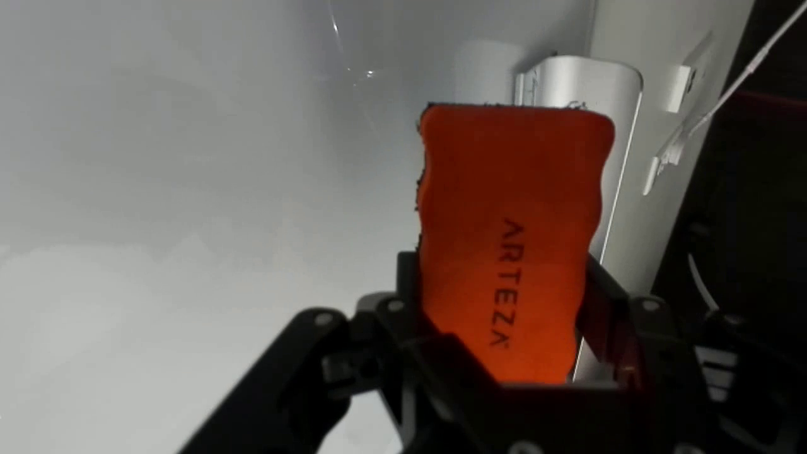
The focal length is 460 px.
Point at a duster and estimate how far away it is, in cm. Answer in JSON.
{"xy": [514, 189], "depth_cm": 13.7}
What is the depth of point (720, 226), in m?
1.318
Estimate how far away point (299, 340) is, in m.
0.107
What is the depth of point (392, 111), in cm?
21.6
